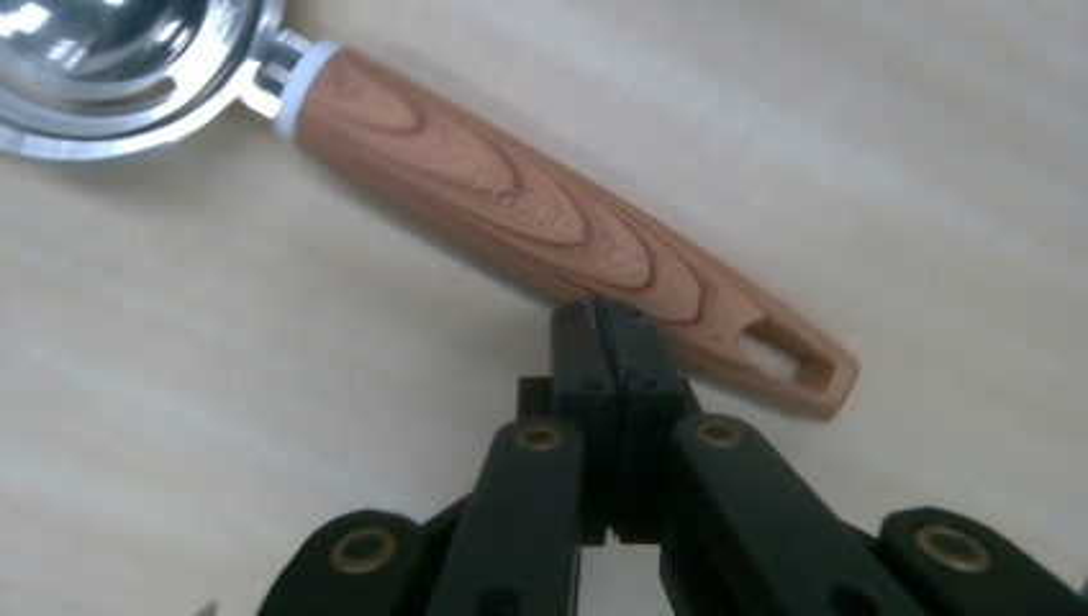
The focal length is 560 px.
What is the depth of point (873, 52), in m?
0.122
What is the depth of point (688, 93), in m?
0.124
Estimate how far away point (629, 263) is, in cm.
12.6
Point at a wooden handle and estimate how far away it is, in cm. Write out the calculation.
Location: (529, 214)
Edges: (308, 90), (845, 391)
Size in pixels = √((845 - 308)² + (391 - 90)²) = 616 px
Physical size ≈ 14.3 cm
Distance = focal length · physical size / size in pixels = 560 · 14.3 / 616 = 13.0 cm
